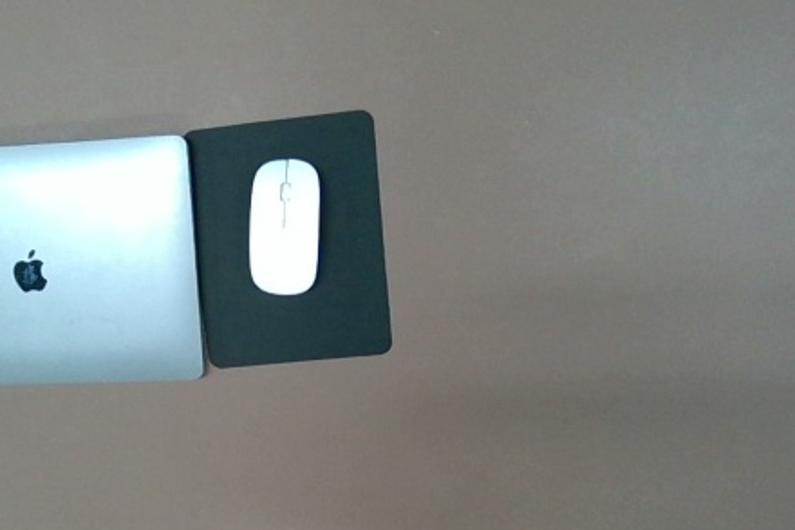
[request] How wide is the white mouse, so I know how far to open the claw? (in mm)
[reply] 58 millimetres
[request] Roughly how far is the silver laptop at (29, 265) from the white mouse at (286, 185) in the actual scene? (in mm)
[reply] 238 millimetres
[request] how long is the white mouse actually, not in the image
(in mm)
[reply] 112 millimetres
